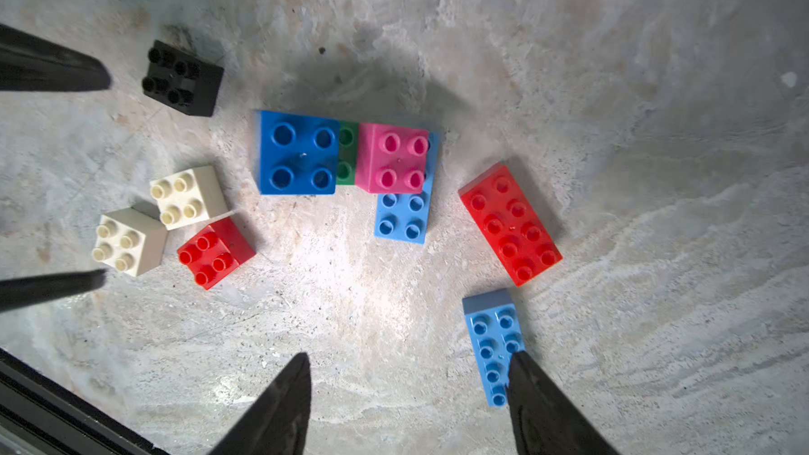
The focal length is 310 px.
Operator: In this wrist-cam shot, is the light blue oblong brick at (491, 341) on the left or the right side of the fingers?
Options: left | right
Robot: right
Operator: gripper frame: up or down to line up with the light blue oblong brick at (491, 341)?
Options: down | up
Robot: down
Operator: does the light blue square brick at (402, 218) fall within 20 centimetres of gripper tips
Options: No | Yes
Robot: Yes
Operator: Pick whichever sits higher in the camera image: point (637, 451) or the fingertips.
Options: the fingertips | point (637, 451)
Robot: the fingertips
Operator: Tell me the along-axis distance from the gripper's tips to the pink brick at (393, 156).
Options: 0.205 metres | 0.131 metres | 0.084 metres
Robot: 0.084 metres
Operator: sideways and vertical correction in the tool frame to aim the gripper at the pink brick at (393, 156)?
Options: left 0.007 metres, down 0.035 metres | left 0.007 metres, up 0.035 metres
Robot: left 0.007 metres, up 0.035 metres
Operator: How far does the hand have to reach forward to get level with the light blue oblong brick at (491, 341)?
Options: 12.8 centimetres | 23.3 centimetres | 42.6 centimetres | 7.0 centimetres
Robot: 7.0 centimetres
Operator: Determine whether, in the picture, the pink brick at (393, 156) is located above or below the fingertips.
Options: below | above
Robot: above
